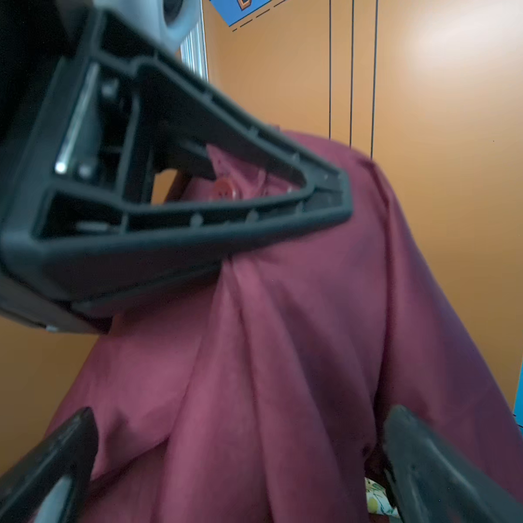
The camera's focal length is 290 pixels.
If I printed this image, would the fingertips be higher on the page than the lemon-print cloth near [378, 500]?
Yes

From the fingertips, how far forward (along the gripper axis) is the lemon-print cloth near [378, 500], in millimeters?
141 millimeters

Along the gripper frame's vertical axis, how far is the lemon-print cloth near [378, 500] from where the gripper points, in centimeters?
Down 35.2 centimeters

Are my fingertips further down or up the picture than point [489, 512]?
Up

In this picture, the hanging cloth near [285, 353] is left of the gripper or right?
Right

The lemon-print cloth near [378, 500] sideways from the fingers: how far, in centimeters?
Right 18.0 centimeters

